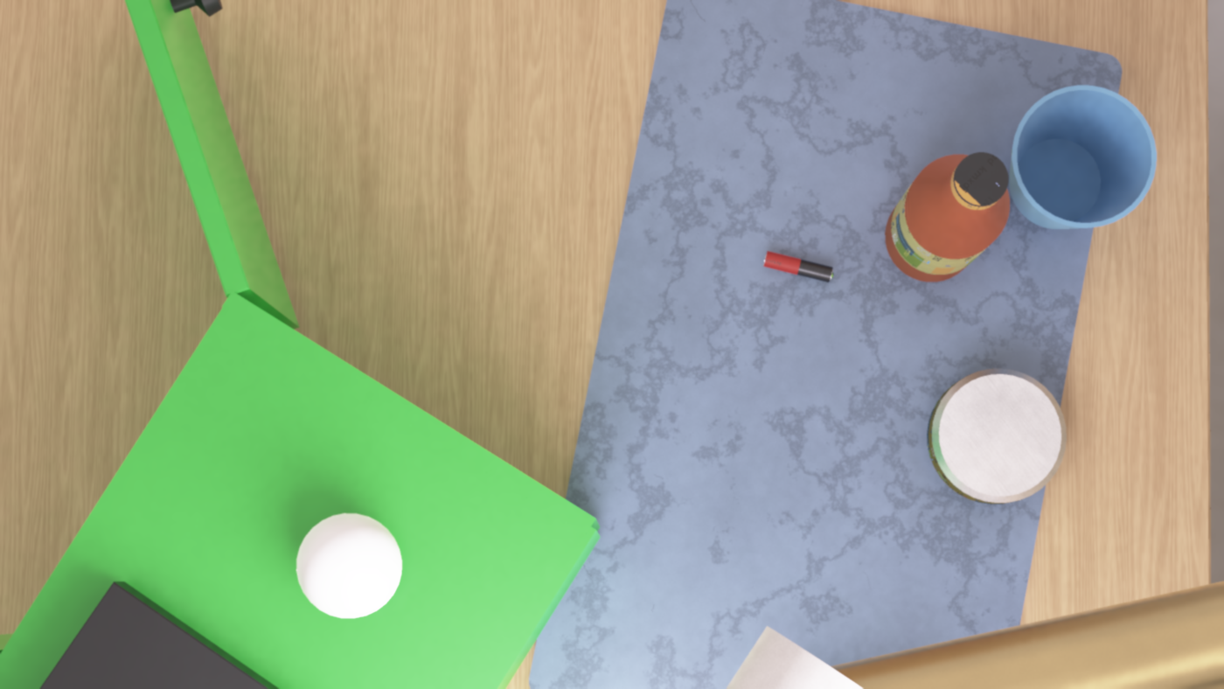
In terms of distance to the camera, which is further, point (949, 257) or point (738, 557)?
point (738, 557)

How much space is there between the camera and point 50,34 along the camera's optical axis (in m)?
1.626

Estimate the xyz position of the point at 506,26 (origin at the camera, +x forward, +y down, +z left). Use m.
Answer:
(1.625, -0.208, 0.069)

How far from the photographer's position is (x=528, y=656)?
1.586m

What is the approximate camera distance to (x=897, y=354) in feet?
5.250

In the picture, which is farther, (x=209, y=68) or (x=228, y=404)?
(x=209, y=68)

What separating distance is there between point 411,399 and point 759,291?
9.28 inches

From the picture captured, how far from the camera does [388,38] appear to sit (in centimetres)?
162.5

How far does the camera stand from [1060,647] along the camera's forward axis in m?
1.182

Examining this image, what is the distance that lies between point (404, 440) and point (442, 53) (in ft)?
1.129

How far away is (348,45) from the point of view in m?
1.624

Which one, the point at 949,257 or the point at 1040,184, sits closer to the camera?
the point at 949,257

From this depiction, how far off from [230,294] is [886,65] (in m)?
0.480

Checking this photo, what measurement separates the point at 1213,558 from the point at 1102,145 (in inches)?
37.35

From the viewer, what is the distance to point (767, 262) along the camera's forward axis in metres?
1.597

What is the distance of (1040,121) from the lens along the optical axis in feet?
5.107

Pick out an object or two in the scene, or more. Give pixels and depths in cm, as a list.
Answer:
- battery [798, 267]: 159.6 cm
- bottle [949, 216]: 143.3 cm

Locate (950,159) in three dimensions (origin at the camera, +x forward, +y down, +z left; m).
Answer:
(1.460, -0.109, -0.199)
